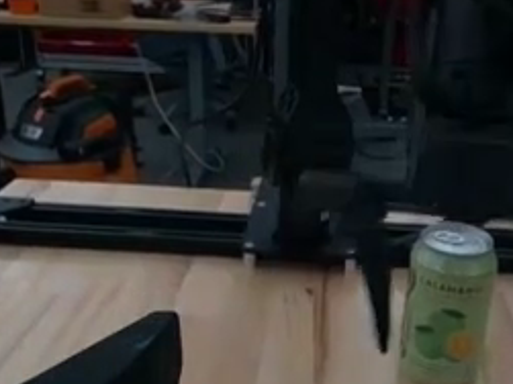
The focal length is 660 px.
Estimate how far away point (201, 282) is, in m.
0.682
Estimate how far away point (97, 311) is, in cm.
62.4
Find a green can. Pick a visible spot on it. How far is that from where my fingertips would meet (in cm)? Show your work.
Where the fingertips would meet: pixel (378, 348), depth ≈ 11.0 cm
Green can: pixel (456, 264), depth ≈ 48.5 cm
Forward = object depth − fingertip depth = 48.5 − 11.0 = 37.5 cm
Right of the fingertips ≈ 9.2 cm
Down from the fingertips ≈ 0.4 cm
Distance = √(forward² + right² + down²) = √(37.5² + 9.2² + 0.4²) = 38.6 cm
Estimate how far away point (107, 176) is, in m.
2.406
